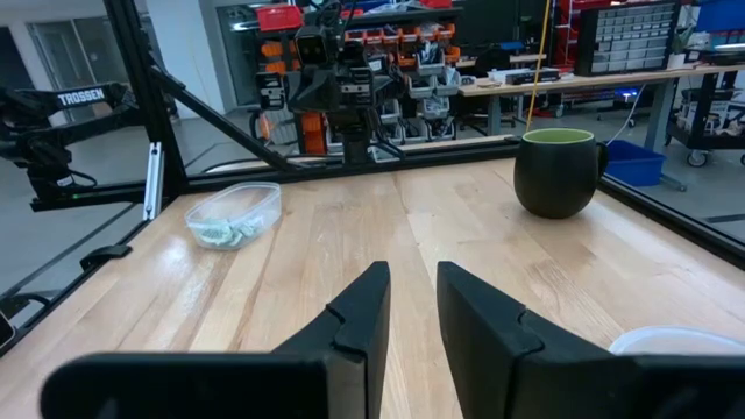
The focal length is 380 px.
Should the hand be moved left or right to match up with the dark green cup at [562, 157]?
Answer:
right
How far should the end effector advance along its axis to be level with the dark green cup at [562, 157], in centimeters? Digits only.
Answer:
35.4
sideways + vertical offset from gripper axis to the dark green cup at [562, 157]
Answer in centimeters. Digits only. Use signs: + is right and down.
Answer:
21.7, 4.3
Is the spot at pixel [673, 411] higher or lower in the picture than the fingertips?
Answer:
lower
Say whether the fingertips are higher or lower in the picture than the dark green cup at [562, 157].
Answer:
lower
